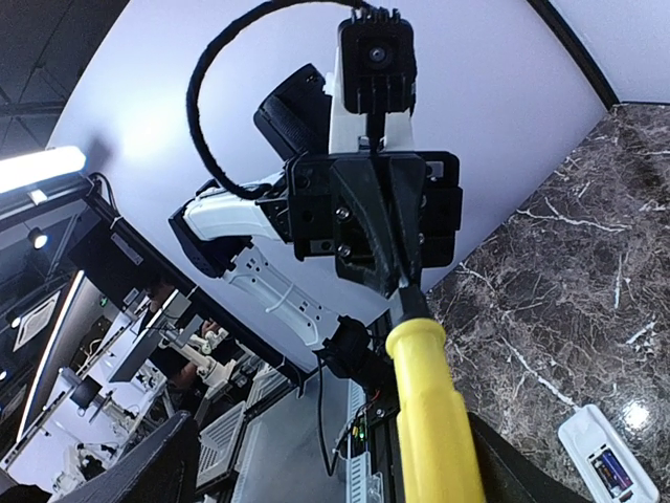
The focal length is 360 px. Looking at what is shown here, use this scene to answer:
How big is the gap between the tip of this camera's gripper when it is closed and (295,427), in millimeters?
722

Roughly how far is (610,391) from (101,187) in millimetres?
1005

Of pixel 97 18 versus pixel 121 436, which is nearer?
pixel 97 18

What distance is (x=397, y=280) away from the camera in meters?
0.13

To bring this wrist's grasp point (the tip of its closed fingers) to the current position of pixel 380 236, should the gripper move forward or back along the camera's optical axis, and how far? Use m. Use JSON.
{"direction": "forward", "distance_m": 0.047}

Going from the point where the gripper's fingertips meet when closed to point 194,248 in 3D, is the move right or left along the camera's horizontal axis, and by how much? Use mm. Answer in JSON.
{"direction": "left", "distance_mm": 189}

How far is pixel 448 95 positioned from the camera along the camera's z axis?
637mm

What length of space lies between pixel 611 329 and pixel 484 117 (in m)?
0.49

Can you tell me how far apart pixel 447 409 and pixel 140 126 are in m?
0.82

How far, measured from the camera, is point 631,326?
0.945 feet

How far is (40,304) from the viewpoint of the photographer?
387.0 cm

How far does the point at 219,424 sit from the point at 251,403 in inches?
8.77

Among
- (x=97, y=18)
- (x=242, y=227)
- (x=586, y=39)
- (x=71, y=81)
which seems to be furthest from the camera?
(x=71, y=81)

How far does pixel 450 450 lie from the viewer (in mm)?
71

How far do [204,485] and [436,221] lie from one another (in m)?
0.94

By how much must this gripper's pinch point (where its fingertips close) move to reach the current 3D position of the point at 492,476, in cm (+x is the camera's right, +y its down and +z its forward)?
(3.8, 0.0, -2.8)

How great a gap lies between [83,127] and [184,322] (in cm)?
59.6

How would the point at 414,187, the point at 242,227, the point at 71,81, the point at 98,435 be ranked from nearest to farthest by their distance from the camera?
the point at 414,187 < the point at 242,227 < the point at 71,81 < the point at 98,435

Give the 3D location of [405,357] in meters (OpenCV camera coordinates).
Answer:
(0.023, 0.030, 0.096)

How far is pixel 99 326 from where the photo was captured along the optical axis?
4434 mm

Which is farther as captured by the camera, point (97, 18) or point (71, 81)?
point (71, 81)

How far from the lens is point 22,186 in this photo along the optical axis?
1.639 feet

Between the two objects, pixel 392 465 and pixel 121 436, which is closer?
pixel 392 465

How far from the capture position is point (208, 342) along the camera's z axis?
1.31 meters

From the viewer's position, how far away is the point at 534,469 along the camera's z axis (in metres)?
0.06

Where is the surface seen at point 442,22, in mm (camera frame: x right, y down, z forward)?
(233, -457, 588)

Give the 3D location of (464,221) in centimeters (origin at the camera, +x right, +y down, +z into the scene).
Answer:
(29.5, -6.5, 72.1)
